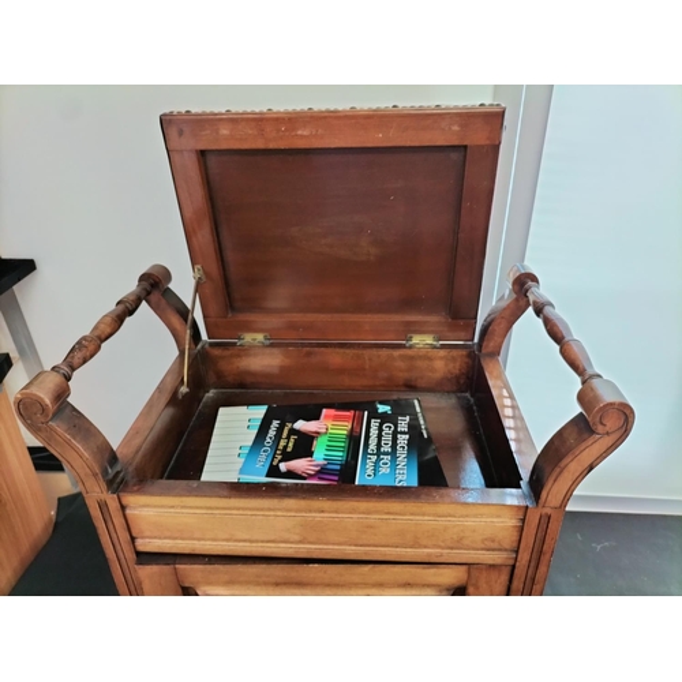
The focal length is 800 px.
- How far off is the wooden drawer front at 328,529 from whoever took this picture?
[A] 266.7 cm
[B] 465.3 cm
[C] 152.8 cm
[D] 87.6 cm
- D
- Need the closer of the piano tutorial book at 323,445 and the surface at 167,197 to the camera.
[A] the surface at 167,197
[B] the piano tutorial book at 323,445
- B
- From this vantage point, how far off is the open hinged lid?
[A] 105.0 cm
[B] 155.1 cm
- A
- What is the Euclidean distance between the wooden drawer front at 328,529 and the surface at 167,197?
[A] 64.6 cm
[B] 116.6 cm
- A
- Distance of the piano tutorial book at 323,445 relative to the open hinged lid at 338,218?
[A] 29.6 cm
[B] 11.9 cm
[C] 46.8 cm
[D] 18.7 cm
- A
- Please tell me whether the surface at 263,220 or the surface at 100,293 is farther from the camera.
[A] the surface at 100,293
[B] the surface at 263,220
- A
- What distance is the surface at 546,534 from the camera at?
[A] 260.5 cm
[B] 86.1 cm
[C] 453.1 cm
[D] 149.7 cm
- B
